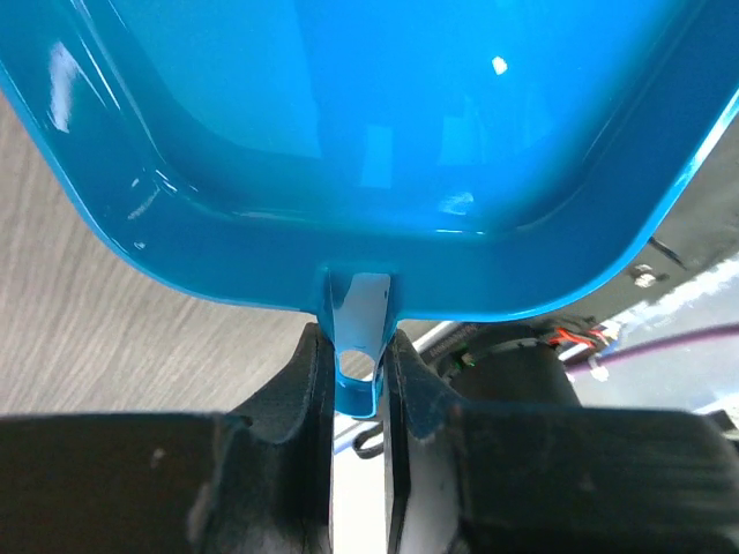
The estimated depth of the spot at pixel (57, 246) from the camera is 14 centimetres.
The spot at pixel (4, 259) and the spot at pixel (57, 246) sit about 2 centimetres from each other.
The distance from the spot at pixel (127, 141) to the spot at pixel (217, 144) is 2 centimetres.
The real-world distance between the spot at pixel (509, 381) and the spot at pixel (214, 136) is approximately 18 centimetres.
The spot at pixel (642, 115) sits 9 centimetres from the camera.
